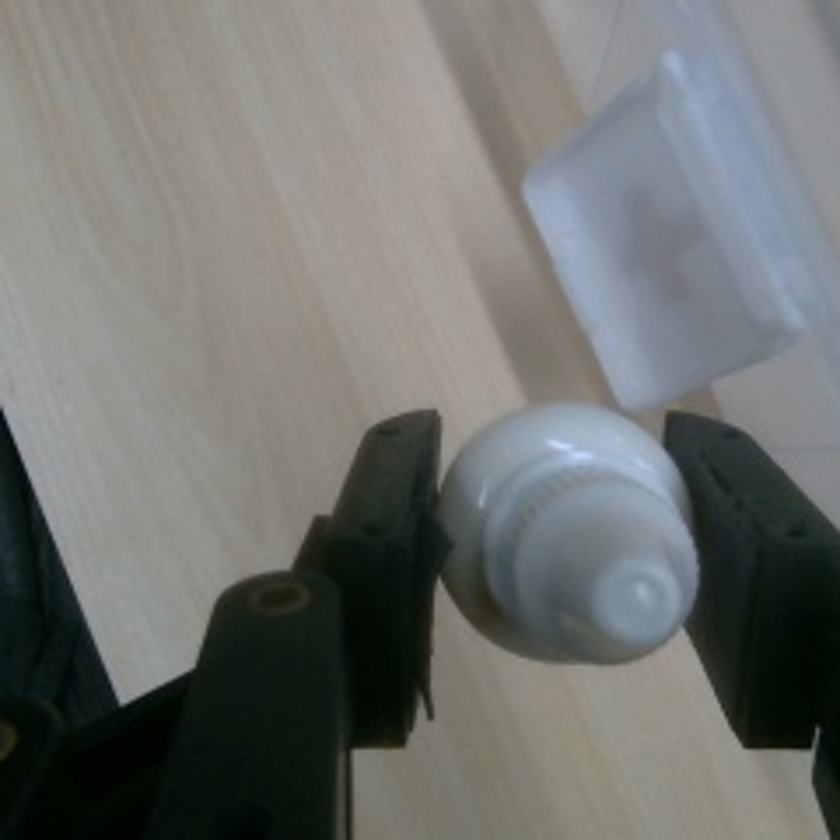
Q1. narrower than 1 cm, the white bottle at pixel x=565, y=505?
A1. no

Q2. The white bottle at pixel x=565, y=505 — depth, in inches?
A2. 3.1

